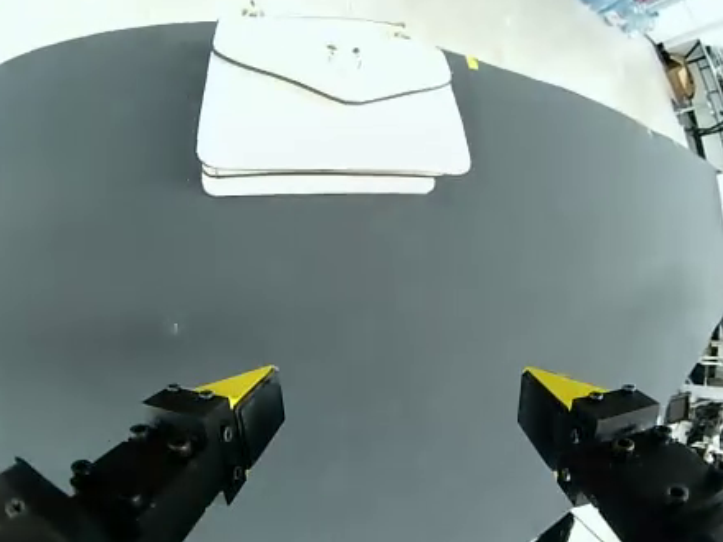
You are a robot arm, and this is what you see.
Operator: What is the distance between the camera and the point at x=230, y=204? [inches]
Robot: Roughly 9.9 in.
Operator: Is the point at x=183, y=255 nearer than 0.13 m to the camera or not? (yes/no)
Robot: No.
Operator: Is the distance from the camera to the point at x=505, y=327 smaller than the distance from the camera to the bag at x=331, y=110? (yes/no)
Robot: No.
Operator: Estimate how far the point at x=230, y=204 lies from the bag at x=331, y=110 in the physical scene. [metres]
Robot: Roughly 0.105 m.
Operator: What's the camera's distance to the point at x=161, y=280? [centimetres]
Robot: Roughly 23.1 cm.
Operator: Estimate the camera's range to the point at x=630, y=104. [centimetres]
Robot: Roughly 214.8 cm.
